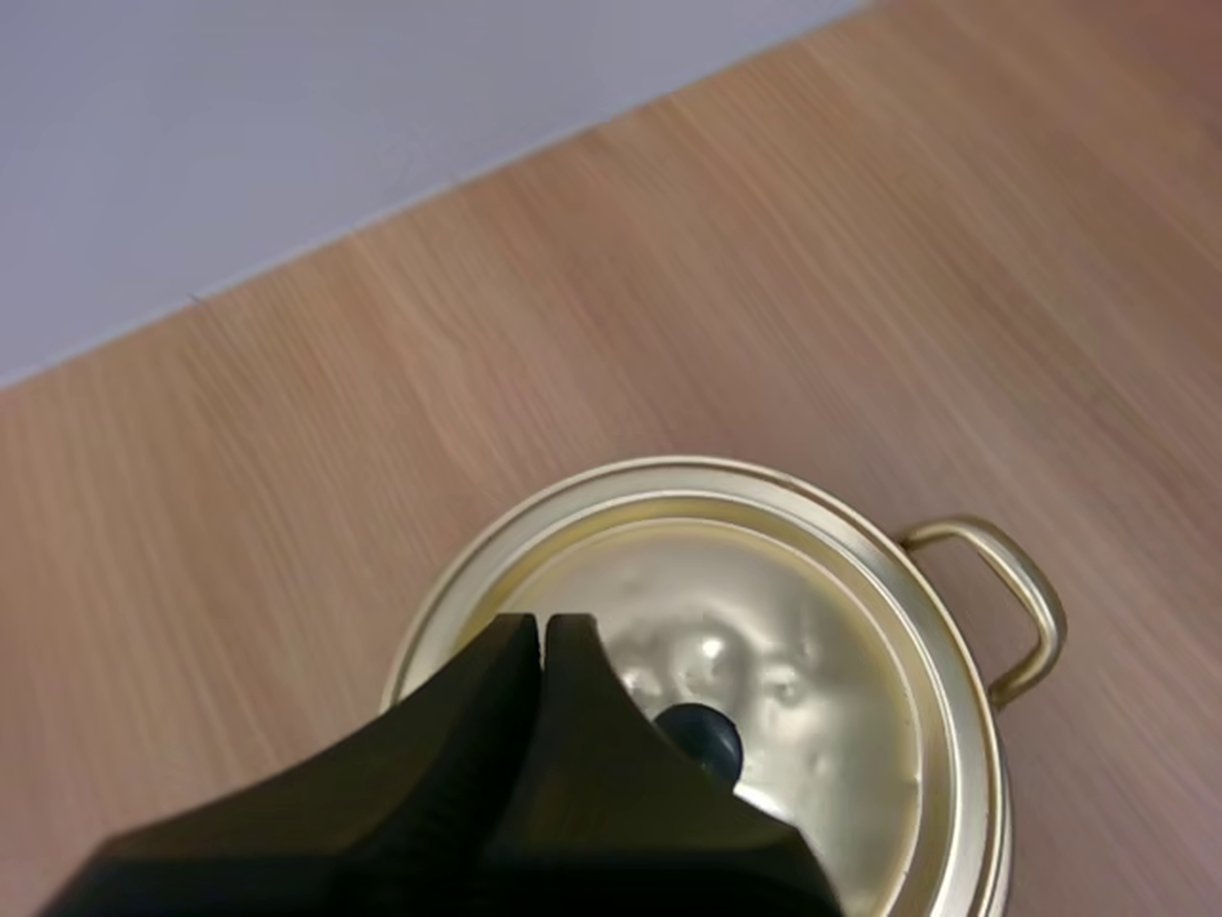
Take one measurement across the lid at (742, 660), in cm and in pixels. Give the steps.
Real size ≈ 16.2 cm
Opposite edges: (478, 538), (1000, 779)
Apparent size = √((1000 − 478)² + (779 − 538)²) = 575 px
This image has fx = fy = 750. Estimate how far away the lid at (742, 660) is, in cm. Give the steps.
Distance = focal length × real size ÷ apparent size = 750 × 16.2 ÷ 575 = 21.1 cm
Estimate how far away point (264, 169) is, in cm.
31.7
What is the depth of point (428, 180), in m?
0.37
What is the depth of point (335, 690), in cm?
28.6
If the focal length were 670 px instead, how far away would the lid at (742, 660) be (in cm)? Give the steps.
Distance = focal length × real size ÷ apparent size = 670 × 16.2 ÷ 575 = 18.9 cm
